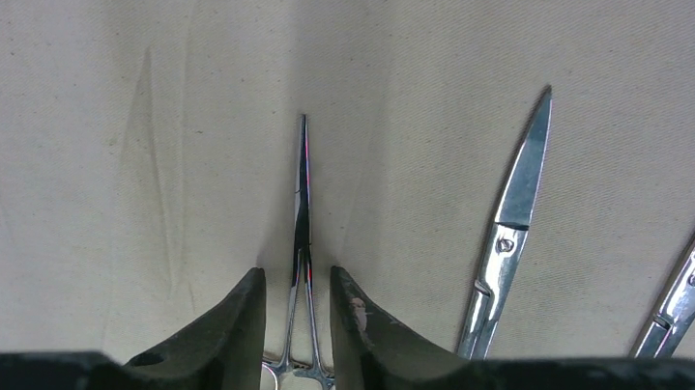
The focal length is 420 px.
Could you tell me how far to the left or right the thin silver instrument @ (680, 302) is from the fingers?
right 12.1 centimeters

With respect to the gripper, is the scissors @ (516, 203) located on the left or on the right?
right

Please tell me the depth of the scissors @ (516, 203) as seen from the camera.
~12.5 centimeters

